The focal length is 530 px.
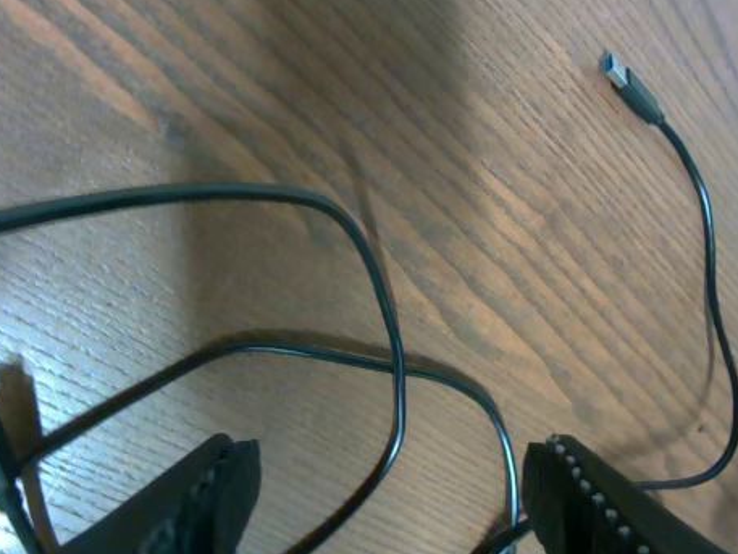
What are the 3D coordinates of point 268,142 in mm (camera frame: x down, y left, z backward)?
(-48, 36, -191)

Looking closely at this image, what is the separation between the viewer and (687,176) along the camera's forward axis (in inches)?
10.95

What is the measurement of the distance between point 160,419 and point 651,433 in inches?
9.82

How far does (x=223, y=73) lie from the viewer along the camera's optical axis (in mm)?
184

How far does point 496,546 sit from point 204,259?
18.6cm

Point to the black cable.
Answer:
(389, 312)

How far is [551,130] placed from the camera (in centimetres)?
24.0

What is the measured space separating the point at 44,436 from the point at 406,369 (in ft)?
0.420

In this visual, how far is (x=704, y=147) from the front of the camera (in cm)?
28.2

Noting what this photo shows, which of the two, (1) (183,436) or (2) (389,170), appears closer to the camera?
(1) (183,436)

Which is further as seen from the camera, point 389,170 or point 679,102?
point 679,102

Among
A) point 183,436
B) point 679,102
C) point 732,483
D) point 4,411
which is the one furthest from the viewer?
point 732,483

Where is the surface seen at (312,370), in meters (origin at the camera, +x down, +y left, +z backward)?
(0.036, 0.021, -0.203)

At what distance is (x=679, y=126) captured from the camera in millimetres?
273

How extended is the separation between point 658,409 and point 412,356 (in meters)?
0.159

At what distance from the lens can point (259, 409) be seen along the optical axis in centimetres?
19.6

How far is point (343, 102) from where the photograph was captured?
0.201 meters

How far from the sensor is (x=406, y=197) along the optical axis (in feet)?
0.699
